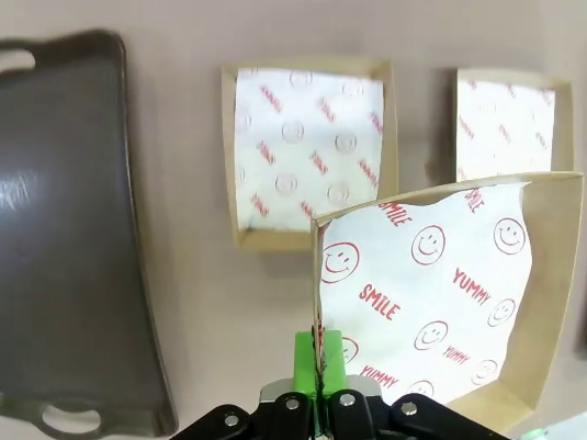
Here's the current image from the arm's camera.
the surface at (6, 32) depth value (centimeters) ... 28.6
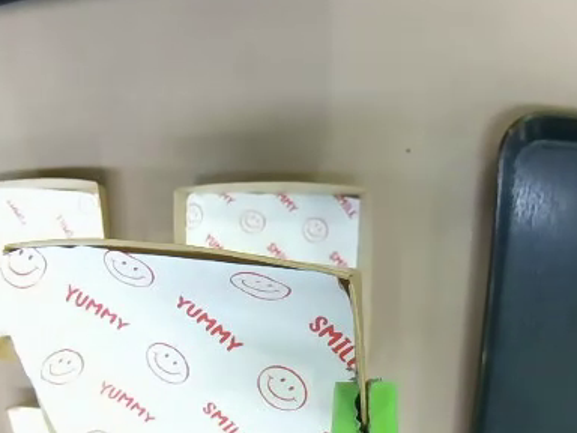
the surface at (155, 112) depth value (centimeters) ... 38.1
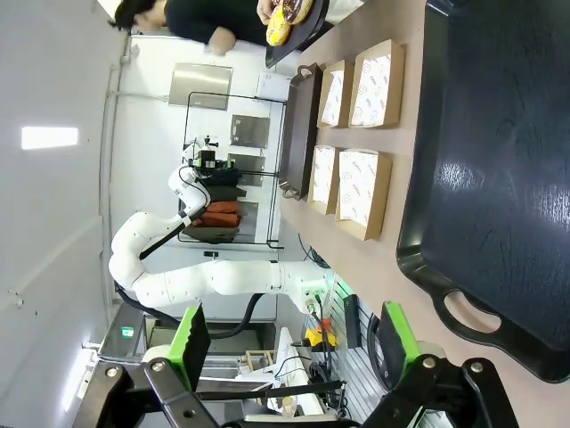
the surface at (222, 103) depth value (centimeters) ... 414.8
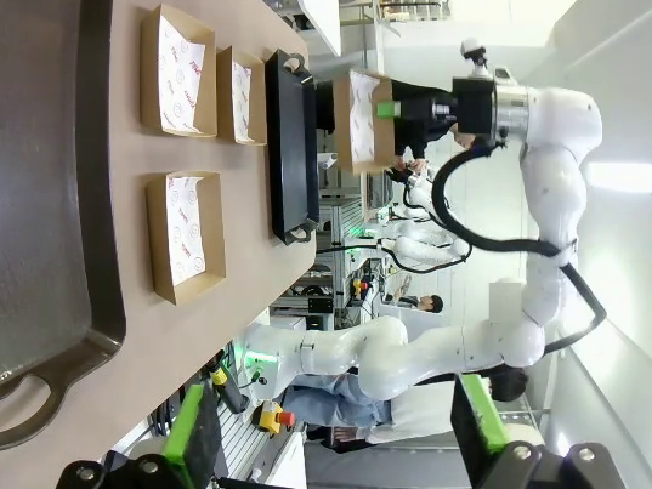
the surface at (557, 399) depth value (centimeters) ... 381.6
